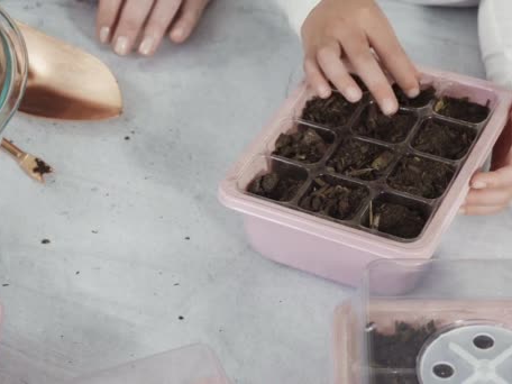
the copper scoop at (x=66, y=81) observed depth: 0.892 metres
